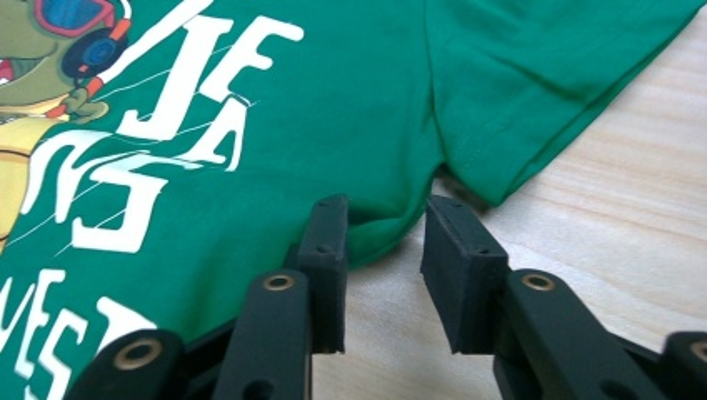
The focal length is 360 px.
**Question:** Estimate the depth separation of pixel (339, 35) relative to pixel (234, 224). Roughly is fine. Spell it out.
**Answer:** Four centimetres.

**Question:** Estimate how far pixel (27, 329) lies from pixel (382, 244) in the physical scene. Roughly is fine. Spell it out.
**Answer:** Ten centimetres.

**Question:** Looking at this photo, is the sleeve at (534, 100) farther from the camera than pixel (150, 59)? Yes or no?
**Answer:** No.

**Question:** Please estimate how far the sleeve at (534, 100) lies from pixel (517, 35). Roughly is fine. Spell it out.
**Answer:** Three centimetres.

**Question:** What's the as-the-crow-flies distance from pixel (234, 224) to pixel (339, 35)? Roughly is fine. Spell it out.
**Answer:** Nine centimetres.

**Question:** what is distance of pixel (517, 35) to the camera
Roughly is fine. Spell it out.
**Answer:** Fourteen centimetres.

**Question:** how far away is pixel (547, 252) from the camera in this shot
Roughly is fine. Spell it out.
**Answer:** Twelve centimetres.

